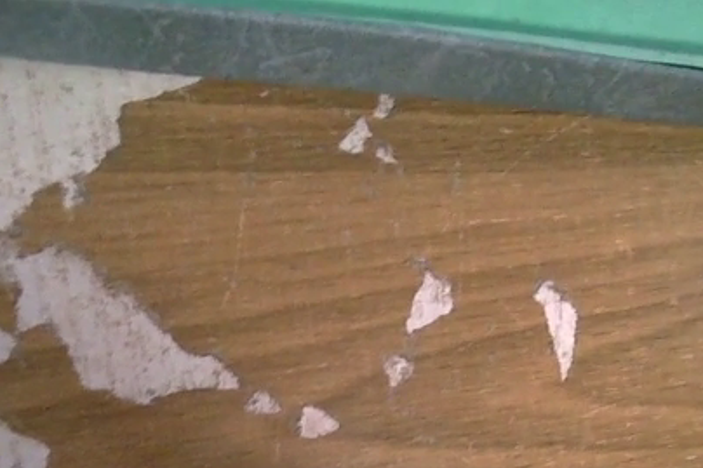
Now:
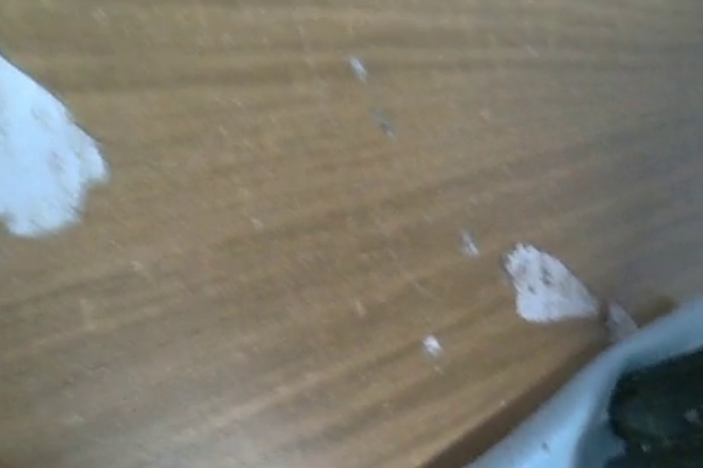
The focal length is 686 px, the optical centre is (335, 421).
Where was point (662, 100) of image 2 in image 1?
out of view
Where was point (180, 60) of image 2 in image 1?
out of view
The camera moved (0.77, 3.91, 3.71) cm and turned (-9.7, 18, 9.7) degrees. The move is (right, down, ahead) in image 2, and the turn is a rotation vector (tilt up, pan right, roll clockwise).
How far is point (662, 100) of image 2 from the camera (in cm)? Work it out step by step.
Same point in image 1: out of view, so can't triangulate
Depth by eye ~ 14.0 cm
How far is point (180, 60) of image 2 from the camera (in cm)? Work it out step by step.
Same point in image 1: out of view, so can't triangulate
Depth by eye ~ 7.6 cm
